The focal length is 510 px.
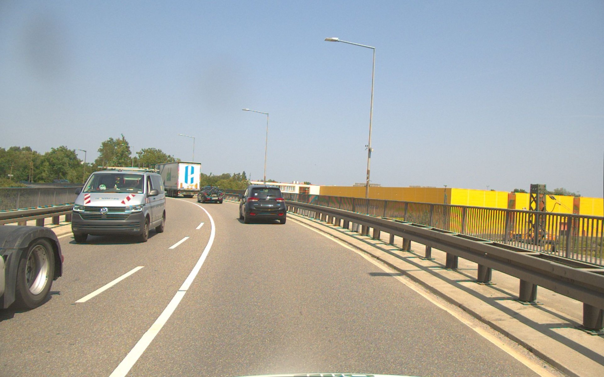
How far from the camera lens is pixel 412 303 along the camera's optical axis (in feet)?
22.0

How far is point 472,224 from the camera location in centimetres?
1454

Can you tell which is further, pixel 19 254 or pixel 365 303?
pixel 365 303

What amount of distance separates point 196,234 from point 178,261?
6.21 metres

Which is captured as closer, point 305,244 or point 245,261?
point 245,261

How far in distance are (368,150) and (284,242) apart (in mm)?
13169

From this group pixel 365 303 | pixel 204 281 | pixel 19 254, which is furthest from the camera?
pixel 204 281

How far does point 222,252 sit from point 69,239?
15.8 ft

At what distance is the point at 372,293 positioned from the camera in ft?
23.8

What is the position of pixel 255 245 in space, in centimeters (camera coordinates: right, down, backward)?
(-132, 148, -1316)

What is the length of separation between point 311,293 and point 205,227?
12.4 meters

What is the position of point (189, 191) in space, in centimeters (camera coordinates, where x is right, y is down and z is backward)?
(-1327, 66, -5759)

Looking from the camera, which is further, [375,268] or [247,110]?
[247,110]

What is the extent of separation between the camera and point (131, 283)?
777 centimetres

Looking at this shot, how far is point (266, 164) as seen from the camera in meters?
51.1

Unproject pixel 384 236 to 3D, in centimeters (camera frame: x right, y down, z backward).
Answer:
(228, 143, -1485)

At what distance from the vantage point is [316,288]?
758 cm

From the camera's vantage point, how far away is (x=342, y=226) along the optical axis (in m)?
18.7

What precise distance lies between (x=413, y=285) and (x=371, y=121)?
1903 centimetres

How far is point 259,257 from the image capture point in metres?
10.8

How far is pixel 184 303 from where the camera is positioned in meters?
6.37

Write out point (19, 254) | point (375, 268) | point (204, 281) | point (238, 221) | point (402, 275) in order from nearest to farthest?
point (19, 254) < point (204, 281) < point (402, 275) < point (375, 268) < point (238, 221)

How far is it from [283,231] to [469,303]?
12.1m
